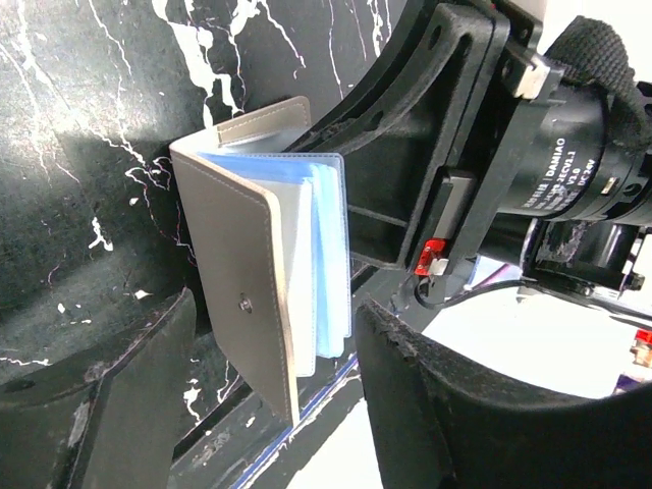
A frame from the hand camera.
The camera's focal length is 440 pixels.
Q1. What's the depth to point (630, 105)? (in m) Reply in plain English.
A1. 0.158 m.

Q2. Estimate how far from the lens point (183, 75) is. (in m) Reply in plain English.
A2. Roughly 0.176 m from the viewpoint.

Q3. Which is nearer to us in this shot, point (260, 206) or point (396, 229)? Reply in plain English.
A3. Point (260, 206) is nearer the lens.

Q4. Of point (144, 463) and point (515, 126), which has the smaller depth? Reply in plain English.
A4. Pretty sure it's point (144, 463).

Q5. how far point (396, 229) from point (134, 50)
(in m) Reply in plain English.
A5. Around 0.124 m.

